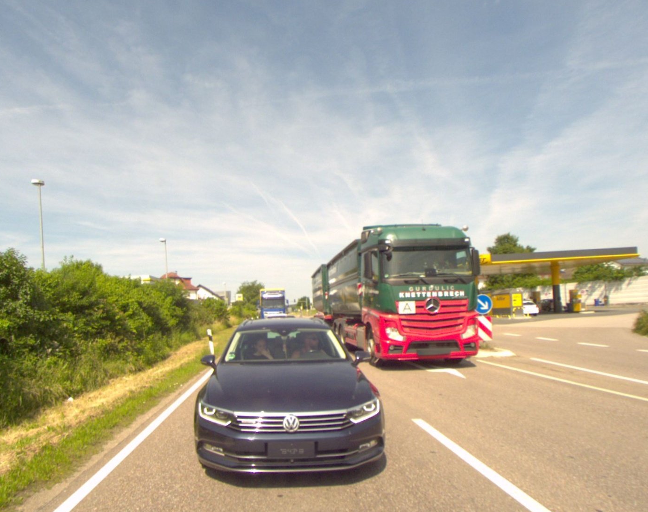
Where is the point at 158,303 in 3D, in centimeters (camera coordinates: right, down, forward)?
(-810, 227, 1970)

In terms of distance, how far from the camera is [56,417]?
7.57 metres

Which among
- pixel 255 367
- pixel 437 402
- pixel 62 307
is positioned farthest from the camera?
pixel 62 307

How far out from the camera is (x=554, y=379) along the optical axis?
9585mm

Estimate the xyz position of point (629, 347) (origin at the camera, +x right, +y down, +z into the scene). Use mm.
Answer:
(11044, 3448, 16679)

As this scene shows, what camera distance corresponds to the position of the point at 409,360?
13.5 meters

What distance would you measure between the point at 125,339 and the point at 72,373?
4172mm

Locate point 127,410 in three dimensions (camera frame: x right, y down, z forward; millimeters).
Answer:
(-3403, 2639, 6677)

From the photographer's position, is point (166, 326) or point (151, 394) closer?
point (151, 394)

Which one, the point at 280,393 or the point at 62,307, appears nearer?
the point at 280,393

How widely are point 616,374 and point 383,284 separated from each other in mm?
5620

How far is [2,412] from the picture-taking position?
6.86 m

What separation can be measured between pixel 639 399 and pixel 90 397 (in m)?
11.5

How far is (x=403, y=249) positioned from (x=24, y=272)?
1047cm

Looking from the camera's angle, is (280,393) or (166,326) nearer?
(280,393)

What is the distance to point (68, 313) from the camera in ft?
42.0

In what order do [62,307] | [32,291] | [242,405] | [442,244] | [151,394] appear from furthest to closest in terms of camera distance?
[62,307] → [442,244] → [32,291] → [151,394] → [242,405]

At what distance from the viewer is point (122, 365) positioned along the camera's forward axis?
13542mm

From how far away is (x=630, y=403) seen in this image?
727cm

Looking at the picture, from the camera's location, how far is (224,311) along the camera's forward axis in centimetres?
4352

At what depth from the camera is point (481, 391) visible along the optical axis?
8505 millimetres

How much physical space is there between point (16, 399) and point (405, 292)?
9.15 m

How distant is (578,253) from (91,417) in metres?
45.6
